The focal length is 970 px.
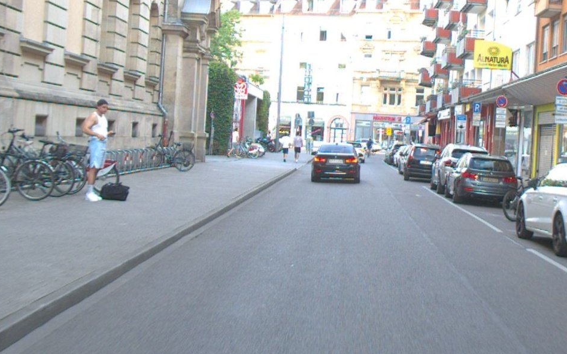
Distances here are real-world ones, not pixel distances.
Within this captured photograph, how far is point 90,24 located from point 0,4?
22.8 feet

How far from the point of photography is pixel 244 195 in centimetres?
2308

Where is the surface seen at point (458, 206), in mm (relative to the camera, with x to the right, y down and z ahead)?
(4463, 715, 24507)

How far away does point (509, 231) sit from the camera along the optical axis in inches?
710

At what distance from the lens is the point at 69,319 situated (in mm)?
8153

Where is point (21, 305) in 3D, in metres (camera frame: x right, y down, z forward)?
(-2.06, 0.96, 7.89)

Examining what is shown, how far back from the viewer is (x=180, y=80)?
38550mm

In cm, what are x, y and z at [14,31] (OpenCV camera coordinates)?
(-580, -303, 2144)

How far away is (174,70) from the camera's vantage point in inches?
1498

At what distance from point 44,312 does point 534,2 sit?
38438 mm

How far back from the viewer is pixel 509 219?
21.4 metres

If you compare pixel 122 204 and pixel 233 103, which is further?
pixel 233 103

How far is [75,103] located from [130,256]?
1504 cm

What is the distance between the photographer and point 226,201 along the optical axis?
20680mm

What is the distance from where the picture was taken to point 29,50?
2257cm

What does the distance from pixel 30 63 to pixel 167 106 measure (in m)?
15.3

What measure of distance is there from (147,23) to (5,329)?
28.6 meters

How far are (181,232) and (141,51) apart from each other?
20658 millimetres

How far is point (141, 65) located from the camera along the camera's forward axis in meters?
34.2
